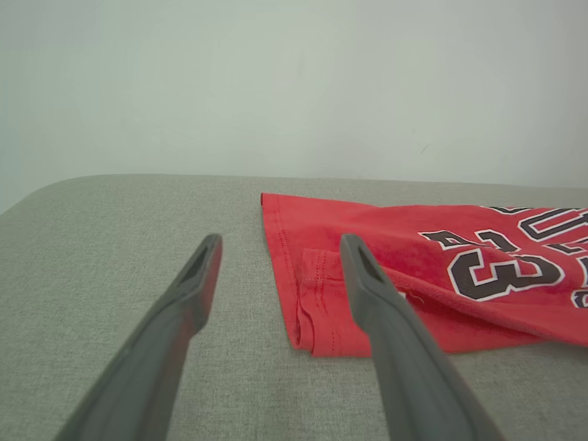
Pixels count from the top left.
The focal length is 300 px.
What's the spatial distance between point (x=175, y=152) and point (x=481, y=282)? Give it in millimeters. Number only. 507
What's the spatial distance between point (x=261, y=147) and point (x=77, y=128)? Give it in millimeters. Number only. 334
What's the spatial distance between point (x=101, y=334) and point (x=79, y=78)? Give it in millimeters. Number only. 471
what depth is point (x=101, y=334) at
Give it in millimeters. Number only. 191
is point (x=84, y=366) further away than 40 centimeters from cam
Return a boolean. False
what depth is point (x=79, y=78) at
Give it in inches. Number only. 18.1
